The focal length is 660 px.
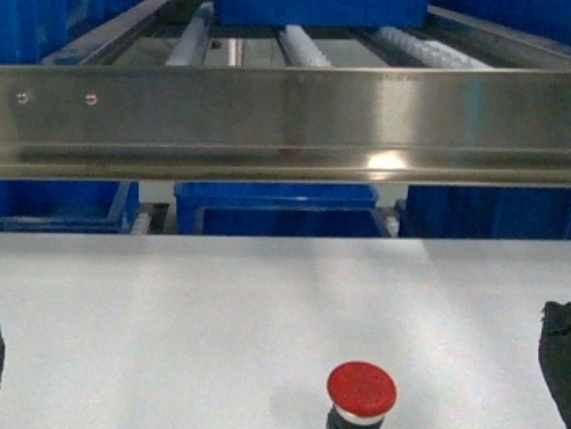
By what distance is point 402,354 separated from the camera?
0.506 metres

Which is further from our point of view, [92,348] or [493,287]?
[493,287]

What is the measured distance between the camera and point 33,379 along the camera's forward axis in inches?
17.91

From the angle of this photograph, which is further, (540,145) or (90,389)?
(540,145)

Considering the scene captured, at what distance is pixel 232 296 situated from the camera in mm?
549

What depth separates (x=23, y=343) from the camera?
1.595ft

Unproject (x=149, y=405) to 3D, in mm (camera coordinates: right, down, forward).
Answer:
(-92, 128, 444)

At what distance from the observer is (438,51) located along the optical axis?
0.801m

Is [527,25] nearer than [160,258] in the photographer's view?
No

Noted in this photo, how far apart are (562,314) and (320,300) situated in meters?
0.453

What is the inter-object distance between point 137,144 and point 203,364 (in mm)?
183

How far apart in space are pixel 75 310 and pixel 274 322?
159 mm

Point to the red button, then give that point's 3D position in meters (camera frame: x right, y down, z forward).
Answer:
(358, 416), at (0.038, 0.108, 0.368)

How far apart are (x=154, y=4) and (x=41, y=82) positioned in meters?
0.567

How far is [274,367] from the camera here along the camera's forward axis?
0.483 m

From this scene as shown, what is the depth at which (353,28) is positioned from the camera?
1.007 m

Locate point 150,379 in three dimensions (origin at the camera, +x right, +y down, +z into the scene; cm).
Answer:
(-9.5, 11.5, 46.4)

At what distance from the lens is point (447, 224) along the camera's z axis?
100.2 centimetres
